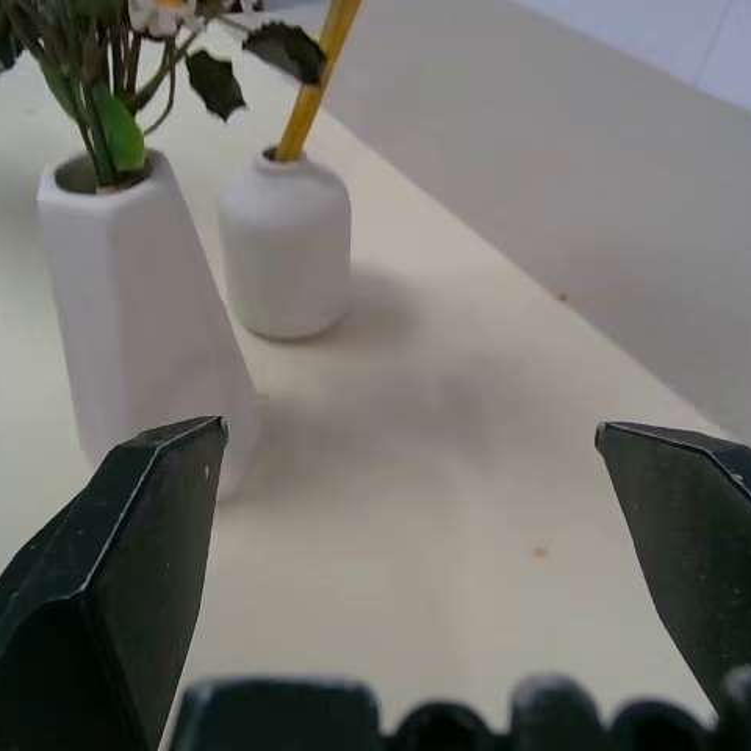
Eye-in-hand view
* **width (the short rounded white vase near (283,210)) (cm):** 6.8
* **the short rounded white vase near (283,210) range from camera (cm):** 30.0
